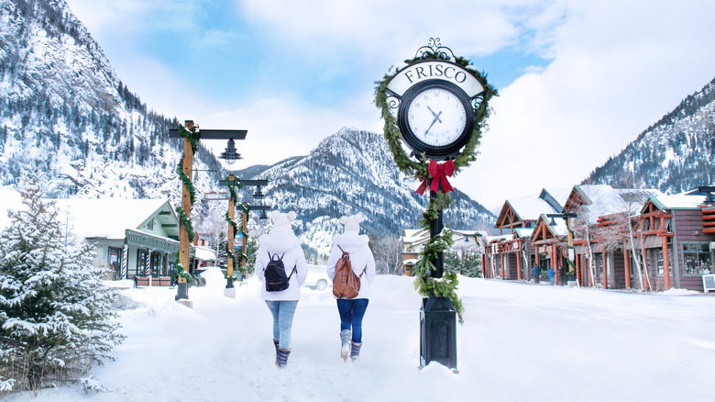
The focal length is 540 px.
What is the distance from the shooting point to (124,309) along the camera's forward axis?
36.5ft

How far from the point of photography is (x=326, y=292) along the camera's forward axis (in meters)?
26.2

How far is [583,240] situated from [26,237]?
33249 millimetres

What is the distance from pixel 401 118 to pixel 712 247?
76.0 feet

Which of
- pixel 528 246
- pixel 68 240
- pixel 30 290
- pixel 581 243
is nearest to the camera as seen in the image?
pixel 30 290

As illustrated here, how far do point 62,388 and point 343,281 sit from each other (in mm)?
3318

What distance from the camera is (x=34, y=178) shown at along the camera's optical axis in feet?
18.1

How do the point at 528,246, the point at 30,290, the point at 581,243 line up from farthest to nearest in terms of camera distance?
the point at 528,246 > the point at 581,243 > the point at 30,290

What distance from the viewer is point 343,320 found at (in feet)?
23.6

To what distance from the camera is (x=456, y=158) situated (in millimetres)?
6777

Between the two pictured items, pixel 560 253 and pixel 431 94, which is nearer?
pixel 431 94

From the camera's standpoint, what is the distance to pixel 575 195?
37.8 meters

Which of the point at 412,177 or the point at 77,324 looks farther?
the point at 412,177

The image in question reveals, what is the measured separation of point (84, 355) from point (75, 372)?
21 cm

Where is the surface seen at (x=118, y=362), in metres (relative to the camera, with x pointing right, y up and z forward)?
(-2.71, -1.83, 6.10)

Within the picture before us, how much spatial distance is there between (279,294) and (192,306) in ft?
28.4

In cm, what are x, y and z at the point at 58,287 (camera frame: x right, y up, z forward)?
(-296, -86, 530)

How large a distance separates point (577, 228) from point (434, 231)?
2960cm

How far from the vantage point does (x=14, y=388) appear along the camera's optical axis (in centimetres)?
477

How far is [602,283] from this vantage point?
1286 inches

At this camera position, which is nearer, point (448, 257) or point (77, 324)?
point (77, 324)

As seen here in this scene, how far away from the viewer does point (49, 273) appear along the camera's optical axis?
5.11 metres

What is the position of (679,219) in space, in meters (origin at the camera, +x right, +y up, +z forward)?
(14.88, -0.87, 24.80)
